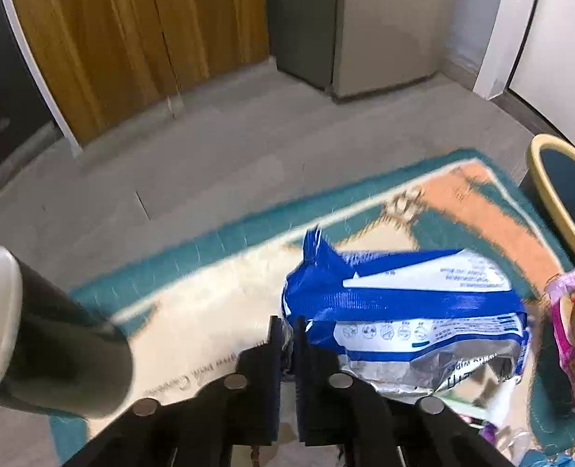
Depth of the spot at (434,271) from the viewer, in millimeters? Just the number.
142
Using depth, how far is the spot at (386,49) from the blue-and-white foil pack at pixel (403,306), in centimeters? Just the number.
79.3
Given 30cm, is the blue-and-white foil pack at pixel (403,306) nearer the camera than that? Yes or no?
yes
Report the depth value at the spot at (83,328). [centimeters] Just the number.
13.0
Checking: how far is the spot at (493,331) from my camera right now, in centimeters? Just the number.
11.7
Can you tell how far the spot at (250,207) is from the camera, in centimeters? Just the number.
54.6
